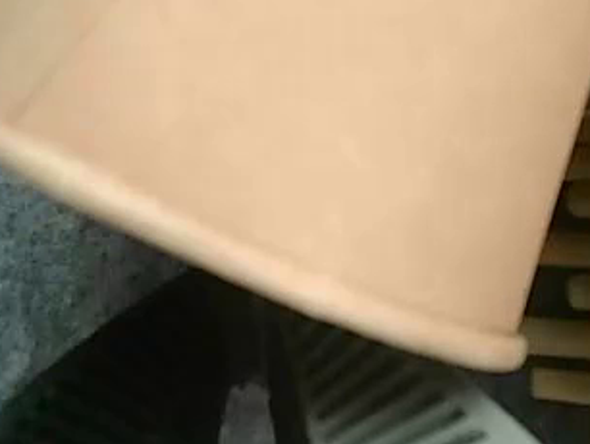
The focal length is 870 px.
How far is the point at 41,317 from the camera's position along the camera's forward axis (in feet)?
0.464

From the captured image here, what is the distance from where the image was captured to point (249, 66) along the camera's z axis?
69mm

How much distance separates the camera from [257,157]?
0.227 ft

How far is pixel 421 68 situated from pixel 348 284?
0.019 meters

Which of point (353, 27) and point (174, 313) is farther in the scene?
point (174, 313)

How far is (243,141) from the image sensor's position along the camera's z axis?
0.069 metres

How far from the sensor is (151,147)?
68 mm

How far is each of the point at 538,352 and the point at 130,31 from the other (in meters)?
0.084

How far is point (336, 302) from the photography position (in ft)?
0.235

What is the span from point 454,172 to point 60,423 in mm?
47

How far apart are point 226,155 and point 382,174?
13 mm

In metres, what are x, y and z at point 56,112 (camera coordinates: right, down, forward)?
(-0.019, -0.009, 0.069)

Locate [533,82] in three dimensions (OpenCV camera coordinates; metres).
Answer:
(0.022, -0.013, 0.080)

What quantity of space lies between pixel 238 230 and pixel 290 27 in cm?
1.7

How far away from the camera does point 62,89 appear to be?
0.069m

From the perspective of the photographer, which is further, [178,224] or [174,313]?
[174,313]

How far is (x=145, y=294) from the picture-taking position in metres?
0.134

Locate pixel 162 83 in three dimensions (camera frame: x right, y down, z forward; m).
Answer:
(-0.010, -0.011, 0.068)

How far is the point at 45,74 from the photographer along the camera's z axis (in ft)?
0.229
